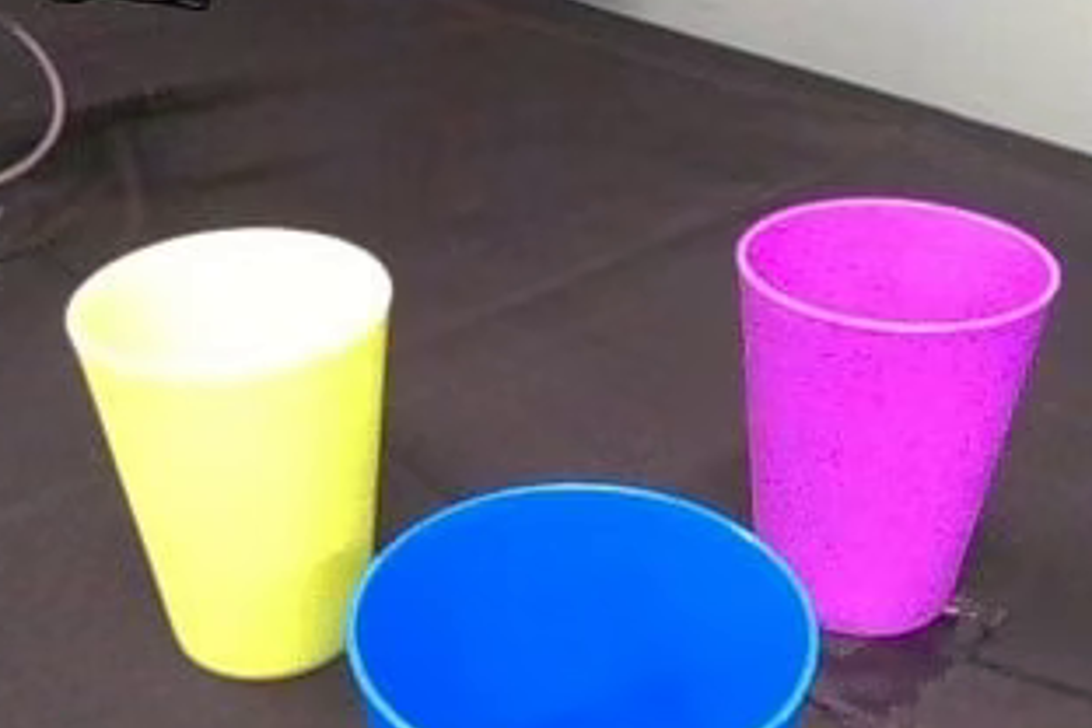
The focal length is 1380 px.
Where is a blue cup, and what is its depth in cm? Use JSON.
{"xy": [579, 656], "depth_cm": 23.4}
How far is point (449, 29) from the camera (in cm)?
70.3
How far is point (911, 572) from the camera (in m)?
0.29
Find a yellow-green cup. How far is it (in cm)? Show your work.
Location: (176, 337)
Endpoints: (229, 229), (229, 673)
Span in pixels = 673 - 229 = 444 px
True span ~ 9.5 cm
Distance = focal length * true span / span in pixels = 1380 * 9.5 / 444 = 29.5 cm
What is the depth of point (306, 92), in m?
0.63
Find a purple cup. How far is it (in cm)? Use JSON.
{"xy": [890, 446], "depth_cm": 26.8}
